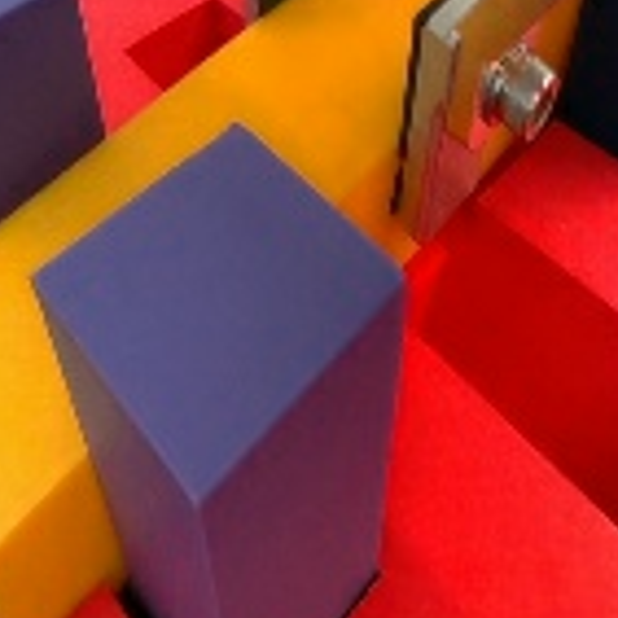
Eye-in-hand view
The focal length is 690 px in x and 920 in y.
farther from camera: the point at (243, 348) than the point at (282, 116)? No.
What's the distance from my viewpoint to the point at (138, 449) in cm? 7.2
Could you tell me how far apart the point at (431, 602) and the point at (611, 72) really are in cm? 10.3
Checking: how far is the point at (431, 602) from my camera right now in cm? 11.4
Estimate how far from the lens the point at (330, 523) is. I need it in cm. 9.1
